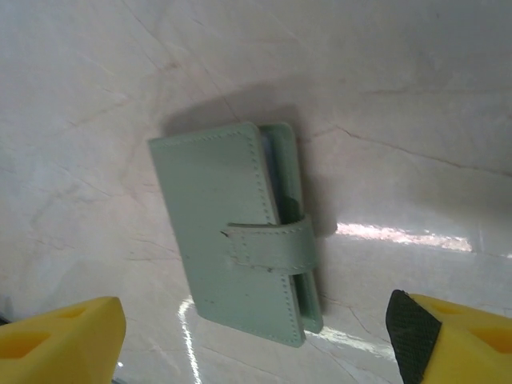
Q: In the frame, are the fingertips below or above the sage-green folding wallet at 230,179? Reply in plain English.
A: In the frame, the fingertips are below the sage-green folding wallet at 230,179.
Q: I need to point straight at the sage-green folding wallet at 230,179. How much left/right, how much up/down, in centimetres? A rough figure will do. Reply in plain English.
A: I'd say 1 centimetre to the left and 2 centimetres up.
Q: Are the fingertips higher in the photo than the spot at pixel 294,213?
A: No.
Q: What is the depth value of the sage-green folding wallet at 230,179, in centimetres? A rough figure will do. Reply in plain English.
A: Around 13 centimetres.
